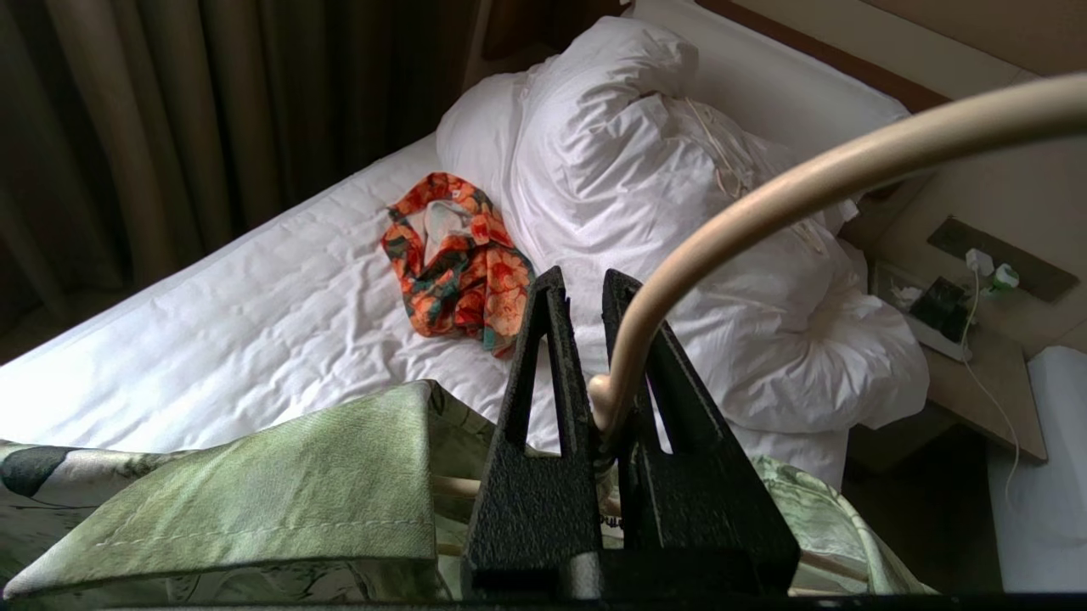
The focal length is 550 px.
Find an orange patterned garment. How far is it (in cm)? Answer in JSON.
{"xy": [462, 268], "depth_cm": 96.0}
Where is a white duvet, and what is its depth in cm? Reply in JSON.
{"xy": [269, 333], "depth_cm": 89.6}
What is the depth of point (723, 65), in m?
1.213
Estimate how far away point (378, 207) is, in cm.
116.4
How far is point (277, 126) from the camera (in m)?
1.638
